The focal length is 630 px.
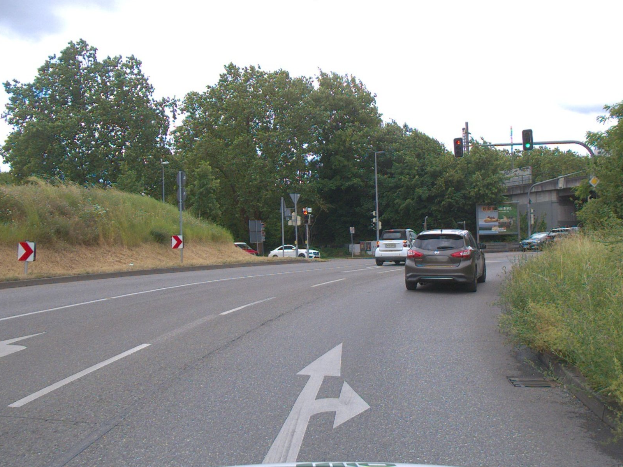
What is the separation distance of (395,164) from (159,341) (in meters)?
54.6

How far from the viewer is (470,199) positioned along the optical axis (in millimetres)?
58039

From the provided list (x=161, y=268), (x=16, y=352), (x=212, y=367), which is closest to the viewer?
(x=212, y=367)

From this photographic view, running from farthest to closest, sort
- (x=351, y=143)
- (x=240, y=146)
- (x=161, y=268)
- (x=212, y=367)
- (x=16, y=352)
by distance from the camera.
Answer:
(x=351, y=143)
(x=240, y=146)
(x=161, y=268)
(x=16, y=352)
(x=212, y=367)

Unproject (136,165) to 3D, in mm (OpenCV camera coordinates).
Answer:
(-13737, -5070, 49518)

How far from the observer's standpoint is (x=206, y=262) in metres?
27.4

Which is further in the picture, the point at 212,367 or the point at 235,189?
the point at 235,189

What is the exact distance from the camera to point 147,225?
28628 millimetres

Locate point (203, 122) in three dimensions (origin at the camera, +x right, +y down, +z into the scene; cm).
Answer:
(-1140, -1110, 6601)

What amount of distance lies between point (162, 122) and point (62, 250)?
31.9 m

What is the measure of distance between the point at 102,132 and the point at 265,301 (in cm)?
4506

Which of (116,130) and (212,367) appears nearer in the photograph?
(212,367)

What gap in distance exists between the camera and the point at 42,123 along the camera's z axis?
46874 mm

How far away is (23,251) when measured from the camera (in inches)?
691

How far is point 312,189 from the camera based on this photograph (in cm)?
6311

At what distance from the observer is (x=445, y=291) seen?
1602 cm

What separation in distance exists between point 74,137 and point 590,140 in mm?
35910

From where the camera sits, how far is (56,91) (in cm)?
5088

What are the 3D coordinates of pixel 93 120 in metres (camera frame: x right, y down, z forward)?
(-17.05, -8.42, 49.09)

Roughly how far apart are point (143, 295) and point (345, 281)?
653cm

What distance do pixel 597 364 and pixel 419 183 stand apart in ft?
183

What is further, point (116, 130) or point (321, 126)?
point (321, 126)

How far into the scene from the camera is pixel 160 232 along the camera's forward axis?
2861cm
